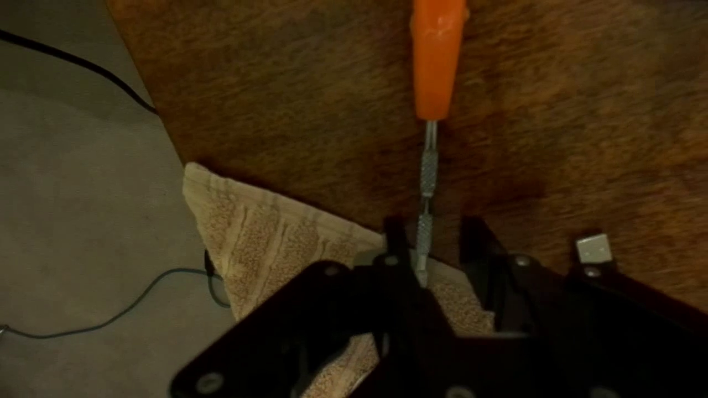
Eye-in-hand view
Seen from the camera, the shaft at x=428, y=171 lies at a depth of 6.4 inches.
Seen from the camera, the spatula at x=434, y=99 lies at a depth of 5.7 inches.
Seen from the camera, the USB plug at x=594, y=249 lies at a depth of 6.5 inches.
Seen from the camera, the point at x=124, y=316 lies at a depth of 51.6 inches.
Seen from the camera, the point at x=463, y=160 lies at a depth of 6.4 inches.
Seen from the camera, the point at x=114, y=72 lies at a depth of 39.7 inches.
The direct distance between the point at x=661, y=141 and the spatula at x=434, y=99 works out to 3.4 inches.
